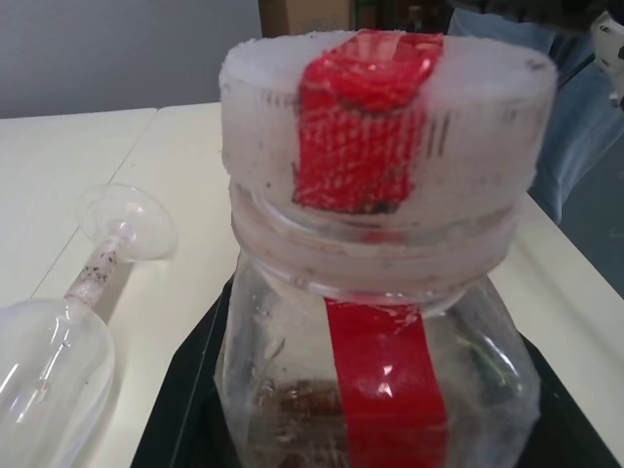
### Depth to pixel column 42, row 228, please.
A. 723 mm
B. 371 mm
B

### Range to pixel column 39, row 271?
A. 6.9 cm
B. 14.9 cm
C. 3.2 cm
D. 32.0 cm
D

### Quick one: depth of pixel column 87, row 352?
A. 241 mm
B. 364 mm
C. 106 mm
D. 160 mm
A

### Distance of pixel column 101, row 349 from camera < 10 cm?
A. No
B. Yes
A

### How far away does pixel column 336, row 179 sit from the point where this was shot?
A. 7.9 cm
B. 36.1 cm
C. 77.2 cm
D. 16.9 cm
A

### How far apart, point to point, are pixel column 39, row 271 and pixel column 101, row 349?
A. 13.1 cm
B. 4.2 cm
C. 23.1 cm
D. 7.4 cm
A

